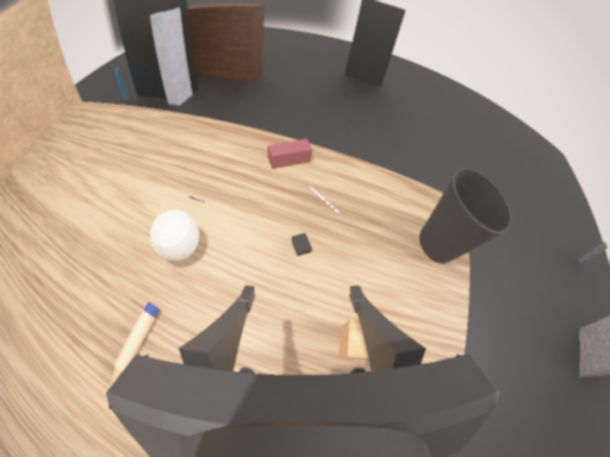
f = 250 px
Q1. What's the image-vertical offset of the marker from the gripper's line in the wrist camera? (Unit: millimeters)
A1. down: 84 mm

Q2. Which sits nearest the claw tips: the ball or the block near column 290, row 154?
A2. the ball

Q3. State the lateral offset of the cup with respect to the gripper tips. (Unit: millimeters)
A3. right: 166 mm

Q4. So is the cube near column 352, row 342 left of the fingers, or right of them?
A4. right

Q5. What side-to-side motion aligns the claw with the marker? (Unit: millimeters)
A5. left: 175 mm

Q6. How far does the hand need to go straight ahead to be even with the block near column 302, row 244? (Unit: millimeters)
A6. 132 mm

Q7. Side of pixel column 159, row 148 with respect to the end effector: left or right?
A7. left

